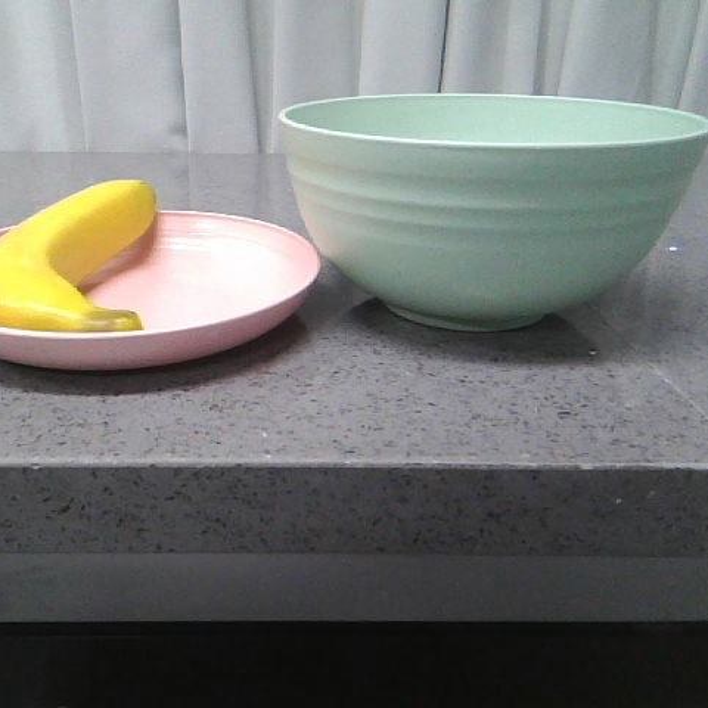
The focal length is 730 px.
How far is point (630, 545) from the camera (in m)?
0.26
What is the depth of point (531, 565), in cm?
29.1
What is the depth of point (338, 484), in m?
0.25
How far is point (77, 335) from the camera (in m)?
0.28
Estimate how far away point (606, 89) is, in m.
0.80
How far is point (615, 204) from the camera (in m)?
0.28
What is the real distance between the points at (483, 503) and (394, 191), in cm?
12.5
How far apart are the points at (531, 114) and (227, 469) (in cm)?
30.6
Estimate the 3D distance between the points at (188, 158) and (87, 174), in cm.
12.1
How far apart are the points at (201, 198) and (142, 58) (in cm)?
16.3
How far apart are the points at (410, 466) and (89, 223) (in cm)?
22.4
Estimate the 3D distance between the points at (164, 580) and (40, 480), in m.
0.07
